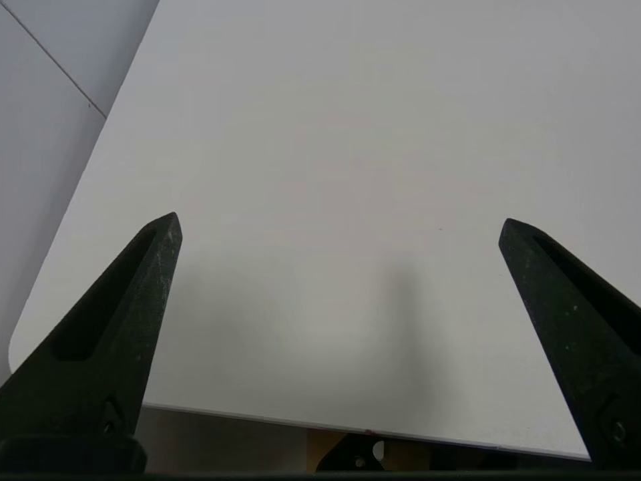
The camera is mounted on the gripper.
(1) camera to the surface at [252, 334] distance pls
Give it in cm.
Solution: 20.1 cm.
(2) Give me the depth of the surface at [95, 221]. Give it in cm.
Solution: 25.8 cm.
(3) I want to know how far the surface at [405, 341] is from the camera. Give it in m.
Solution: 0.185 m.
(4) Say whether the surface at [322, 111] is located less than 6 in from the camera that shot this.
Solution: No.
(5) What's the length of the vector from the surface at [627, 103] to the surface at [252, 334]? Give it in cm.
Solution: 21.6 cm.
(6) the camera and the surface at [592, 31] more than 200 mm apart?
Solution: Yes.
